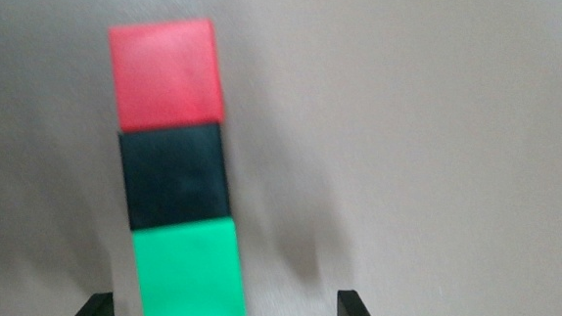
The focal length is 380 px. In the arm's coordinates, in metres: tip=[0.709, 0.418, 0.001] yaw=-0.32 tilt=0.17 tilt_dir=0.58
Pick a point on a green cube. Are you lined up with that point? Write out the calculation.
Green cube: pixel (186, 261)
Where the gripper would land: (226, 296)
Offset right in the picture ≈ -0.015 m
Offset up in the picture ≈ 0.026 m
Picture right, in the arm's axes = (cos(yaw), sin(yaw)) = (cos(-0.32), sin(-0.32)) = (0.949, -0.315)
Picture up, in the arm's axes = (-sin(yaw), cos(yaw)) = (0.315, 0.949)
Move = offset right · picture right + offset up · picture up = -0.015 · (0.949, -0.315) + 0.026 · (0.315, 0.949) = (-0.006, 0.029) m
New position = tip + move = (0.709, 0.418) + (-0.006, 0.029) = (0.703, 0.447) m
Distance to move = √((-0.006)² + 0.029²) = 0.030 m
Lined up (within 0.02 m)? 0.030 ≥ 0.02, so no
